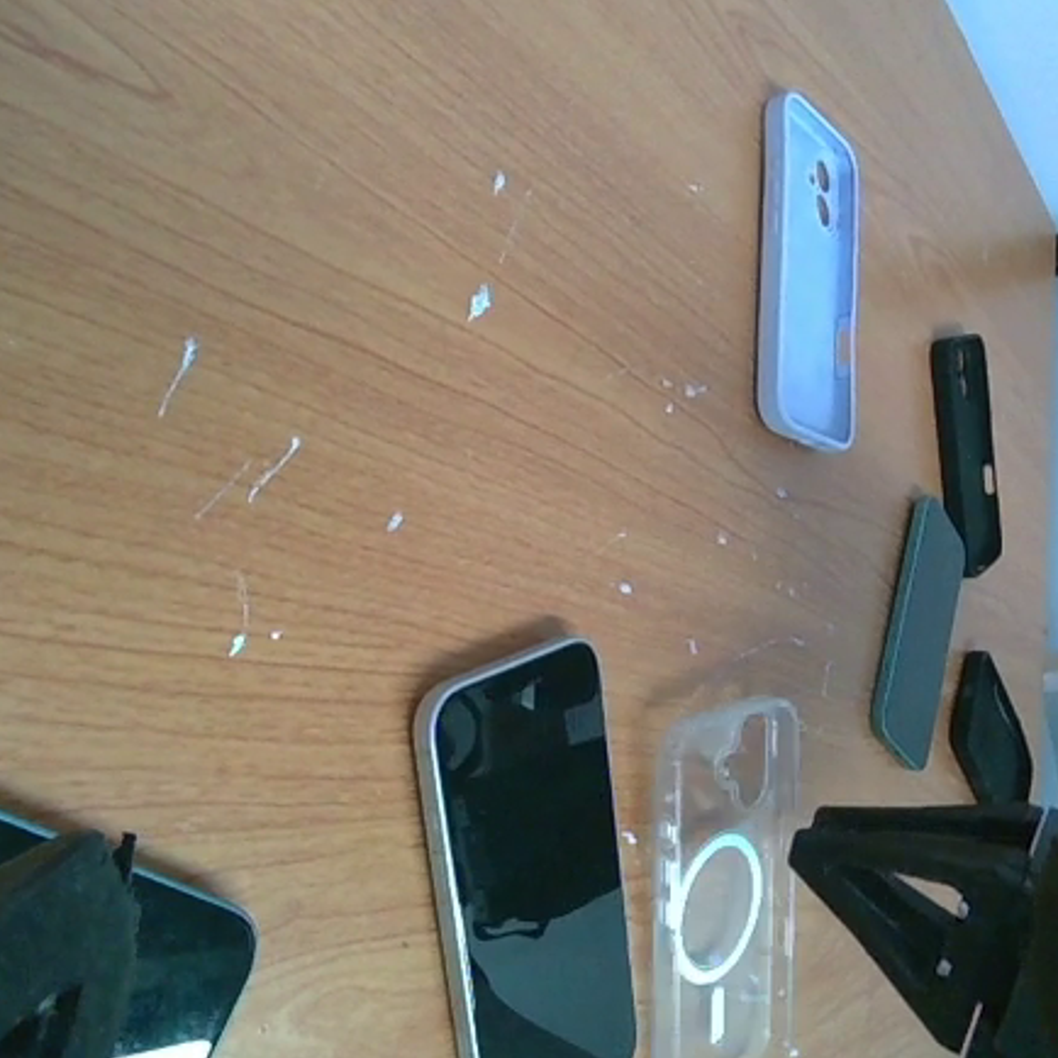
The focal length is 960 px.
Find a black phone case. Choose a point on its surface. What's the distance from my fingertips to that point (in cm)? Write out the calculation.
Where the fingertips would meet: pixel (578, 888), depth ≈ 9.5 cm
Black phone case: pixel (959, 379), depth ≈ 59.2 cm
Forward = object depth - fingertip depth = 59.2 - 9.5 = 49.7 cm
Right of the fingertips ≈ 24.4 cm
Down from the fingertips ≈ -13.5 cm
Straight-line distance = √(forward² + right² + down²) = √(49.7² + 24.4² + (-13.5)²) = 57.0 cm
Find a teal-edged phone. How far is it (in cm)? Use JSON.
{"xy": [910, 676], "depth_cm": 51.8}
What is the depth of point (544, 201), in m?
0.296
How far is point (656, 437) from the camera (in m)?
0.343
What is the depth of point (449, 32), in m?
0.266
